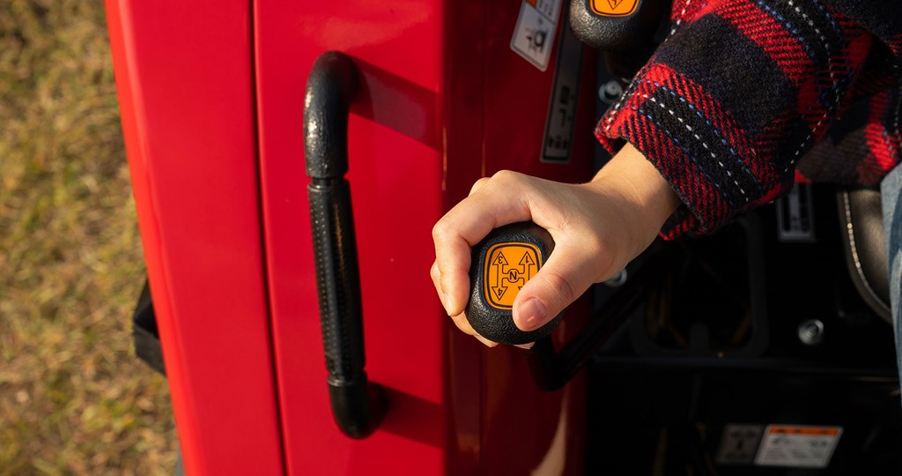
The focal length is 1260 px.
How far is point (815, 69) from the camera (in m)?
0.847
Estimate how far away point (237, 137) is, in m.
0.892
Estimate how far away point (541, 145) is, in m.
1.017
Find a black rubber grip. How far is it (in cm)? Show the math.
Pixel: (336, 244)
Opposite edges: (323, 54), (352, 436)
Size in the image = sqrt((352 - 323)^2 + (436 - 54)^2) = 383 px
Actual size ≈ 25.4 cm
Distance from the camera = focal length * actual size / size in the image = 1260 * 25.4 / 383 = 83.6 cm
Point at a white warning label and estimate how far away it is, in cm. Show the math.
Pixel: (797, 445)
Opposite edges: (757, 449), (838, 442)
Size in the image = sqrt((838 - 757)^2 + (449 - 442)^2) = 81 px
Actual size ≈ 7.7 cm
Distance from the camera = focal length * actual size / size in the image = 1260 * 7.7 / 81 = 119.8 cm
